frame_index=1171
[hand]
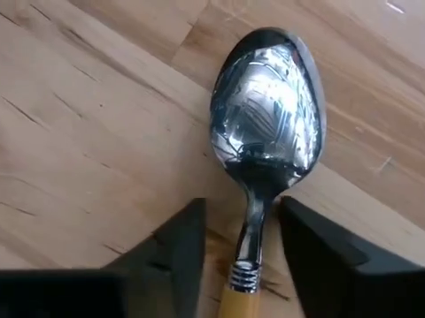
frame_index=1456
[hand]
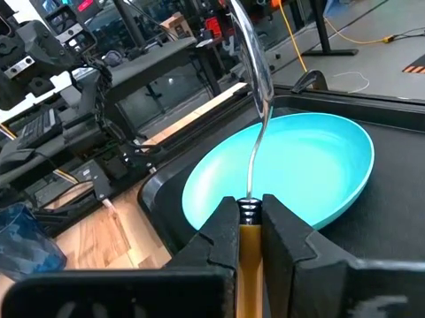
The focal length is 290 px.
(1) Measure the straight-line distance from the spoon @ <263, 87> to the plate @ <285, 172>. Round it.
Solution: 32 centimetres.
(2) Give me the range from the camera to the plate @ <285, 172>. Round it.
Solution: 40 centimetres.
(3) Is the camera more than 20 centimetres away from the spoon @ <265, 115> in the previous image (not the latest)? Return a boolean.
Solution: False
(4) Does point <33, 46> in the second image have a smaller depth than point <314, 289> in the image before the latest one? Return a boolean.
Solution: False
